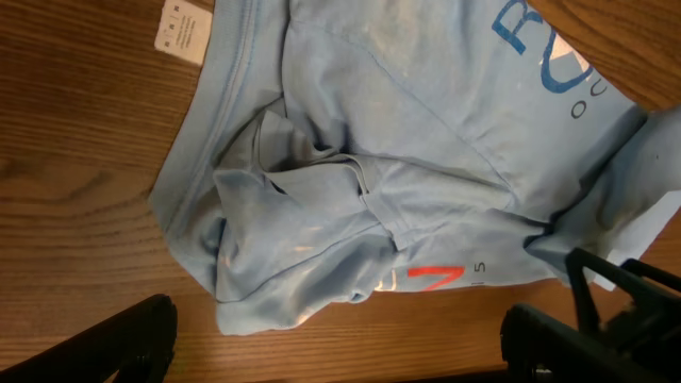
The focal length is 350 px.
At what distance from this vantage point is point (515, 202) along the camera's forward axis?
0.953 ft

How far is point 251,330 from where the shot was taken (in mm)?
256

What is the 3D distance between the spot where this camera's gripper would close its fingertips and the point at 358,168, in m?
0.14

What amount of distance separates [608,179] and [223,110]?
0.32 metres

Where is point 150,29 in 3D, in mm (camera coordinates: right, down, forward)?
(-95, -81, 169)

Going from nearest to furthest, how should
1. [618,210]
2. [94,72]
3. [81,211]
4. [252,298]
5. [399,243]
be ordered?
[94,72] → [81,211] → [252,298] → [399,243] → [618,210]

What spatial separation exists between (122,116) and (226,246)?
0.306 ft

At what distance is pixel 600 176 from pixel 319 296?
272mm

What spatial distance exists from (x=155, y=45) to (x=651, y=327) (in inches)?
12.42

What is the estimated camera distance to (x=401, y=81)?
220 millimetres

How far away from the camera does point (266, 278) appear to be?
0.24m

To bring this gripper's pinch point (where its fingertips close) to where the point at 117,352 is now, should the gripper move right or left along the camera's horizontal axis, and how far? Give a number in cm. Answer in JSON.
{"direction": "left", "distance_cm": 4.6}

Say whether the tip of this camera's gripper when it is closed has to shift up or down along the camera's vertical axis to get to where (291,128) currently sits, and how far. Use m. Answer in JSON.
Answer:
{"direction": "up", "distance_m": 0.073}

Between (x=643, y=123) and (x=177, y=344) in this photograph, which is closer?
(x=177, y=344)

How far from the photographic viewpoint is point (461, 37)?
219 mm

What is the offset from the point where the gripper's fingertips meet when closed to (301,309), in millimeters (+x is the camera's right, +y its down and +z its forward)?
(-29, 53, 161)

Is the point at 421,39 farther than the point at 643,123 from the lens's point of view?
No

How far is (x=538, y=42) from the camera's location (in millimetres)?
228

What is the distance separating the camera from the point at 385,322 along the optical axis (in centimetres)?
31.8

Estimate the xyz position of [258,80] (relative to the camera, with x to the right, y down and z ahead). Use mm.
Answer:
(-47, -63, 194)

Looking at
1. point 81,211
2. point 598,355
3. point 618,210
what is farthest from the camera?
point 618,210

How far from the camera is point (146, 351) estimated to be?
82 millimetres

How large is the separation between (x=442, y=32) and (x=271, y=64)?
0.347 ft

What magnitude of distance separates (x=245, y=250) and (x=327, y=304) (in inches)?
3.99

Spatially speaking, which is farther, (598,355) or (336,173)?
(336,173)

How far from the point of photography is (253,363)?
0.29 meters

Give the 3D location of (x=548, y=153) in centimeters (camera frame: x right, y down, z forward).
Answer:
(17.3, -3.3, 28.8)
